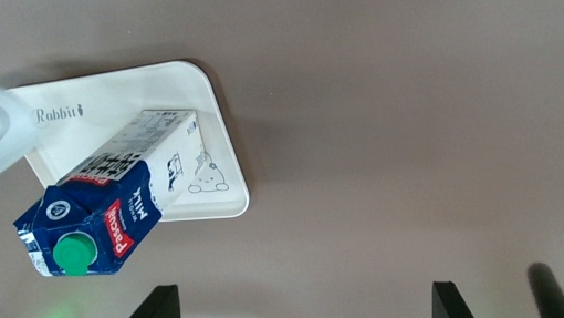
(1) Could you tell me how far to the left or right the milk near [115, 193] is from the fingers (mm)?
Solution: left 182
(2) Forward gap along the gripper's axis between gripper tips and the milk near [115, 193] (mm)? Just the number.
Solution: 215
